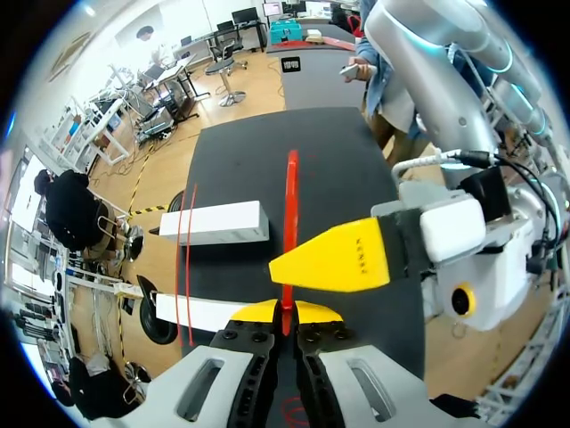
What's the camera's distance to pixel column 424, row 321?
Approximately 36.0 centimetres.
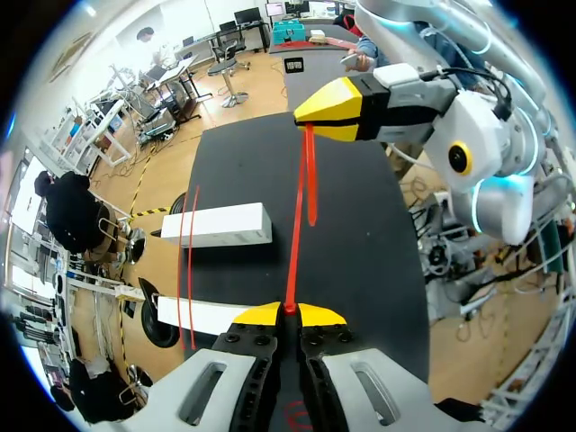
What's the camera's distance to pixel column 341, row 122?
Approximately 12.5 centimetres.
